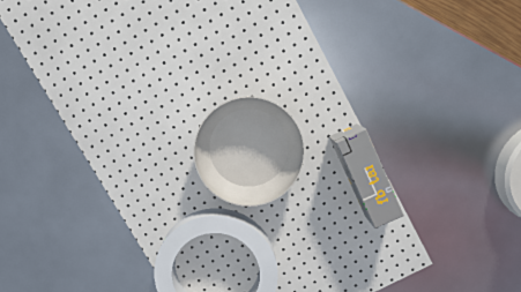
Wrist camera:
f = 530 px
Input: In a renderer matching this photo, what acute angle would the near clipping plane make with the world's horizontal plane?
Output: 9°
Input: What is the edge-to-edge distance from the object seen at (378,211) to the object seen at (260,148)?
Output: 23 millimetres
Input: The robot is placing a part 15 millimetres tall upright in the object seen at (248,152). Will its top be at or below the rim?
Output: yes
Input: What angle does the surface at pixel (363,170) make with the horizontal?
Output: 0°
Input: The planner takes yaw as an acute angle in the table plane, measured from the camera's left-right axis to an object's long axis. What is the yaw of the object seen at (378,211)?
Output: 65°
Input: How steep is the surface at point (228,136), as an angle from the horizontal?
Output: 0°
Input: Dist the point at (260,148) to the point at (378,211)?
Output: 109 millimetres
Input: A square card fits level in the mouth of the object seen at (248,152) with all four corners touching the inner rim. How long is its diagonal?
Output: 88 millimetres
